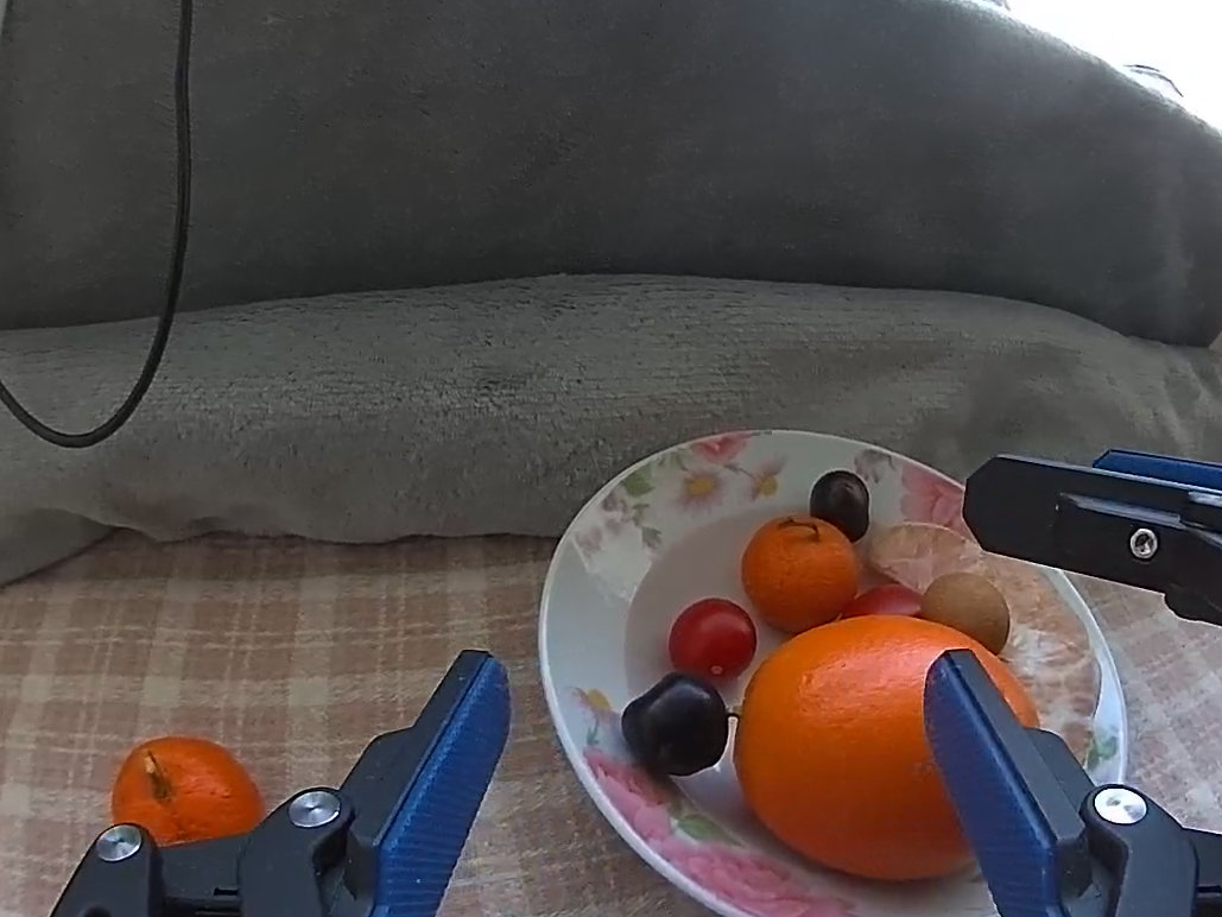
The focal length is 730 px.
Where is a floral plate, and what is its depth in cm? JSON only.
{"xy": [656, 545], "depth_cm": 22.4}
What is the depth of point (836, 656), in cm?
15.9
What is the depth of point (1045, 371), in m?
0.301
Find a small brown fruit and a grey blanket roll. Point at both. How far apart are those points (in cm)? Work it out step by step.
Small brown fruit: pixel (966, 600), depth ≈ 18.9 cm
Grey blanket roll: pixel (450, 406), depth ≈ 19.9 cm
Gap across the image ≈ 15.4 cm
Depth gap = 19.9 − 18.9 = 1.0 cm
Straight-line distance = √(gap across the image² + depth gap²) = √(15.4² + 1.0²) = 15.4 cm
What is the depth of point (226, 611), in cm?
18.8
